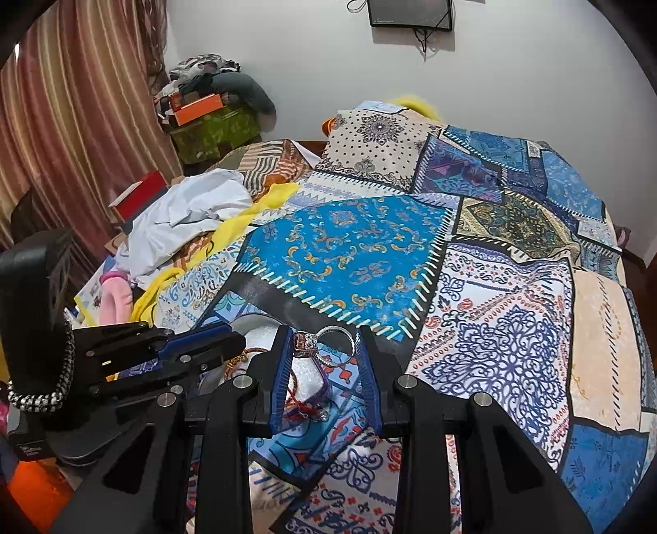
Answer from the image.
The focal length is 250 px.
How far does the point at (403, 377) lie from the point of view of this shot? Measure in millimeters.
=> 79 mm.
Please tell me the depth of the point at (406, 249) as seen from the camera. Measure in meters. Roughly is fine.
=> 0.28 m.
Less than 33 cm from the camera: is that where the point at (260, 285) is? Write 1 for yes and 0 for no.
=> 1
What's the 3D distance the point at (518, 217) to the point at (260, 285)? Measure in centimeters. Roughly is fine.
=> 40 cm.
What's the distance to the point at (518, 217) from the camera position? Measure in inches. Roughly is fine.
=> 12 in.
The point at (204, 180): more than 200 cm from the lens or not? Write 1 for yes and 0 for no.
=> 0
